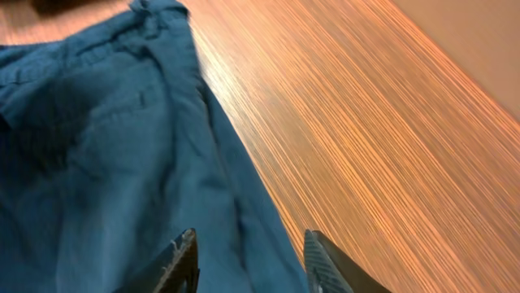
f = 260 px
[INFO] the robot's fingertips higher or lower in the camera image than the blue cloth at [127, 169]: lower
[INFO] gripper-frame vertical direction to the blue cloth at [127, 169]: down
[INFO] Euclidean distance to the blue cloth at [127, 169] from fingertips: 13.1 cm
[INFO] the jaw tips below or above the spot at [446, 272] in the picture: above
